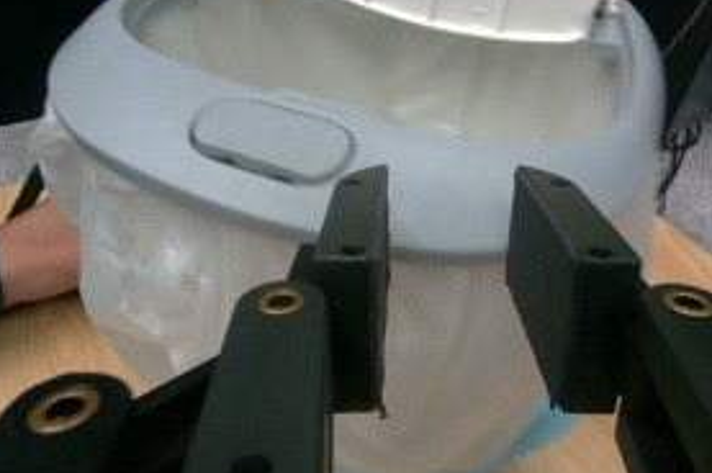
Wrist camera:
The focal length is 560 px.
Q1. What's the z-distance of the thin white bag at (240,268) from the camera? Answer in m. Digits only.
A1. 0.142

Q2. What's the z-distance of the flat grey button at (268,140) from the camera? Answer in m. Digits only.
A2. 0.136

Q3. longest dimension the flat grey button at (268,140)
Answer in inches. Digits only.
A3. 1.6

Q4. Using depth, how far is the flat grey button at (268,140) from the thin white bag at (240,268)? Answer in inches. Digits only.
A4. 1.3

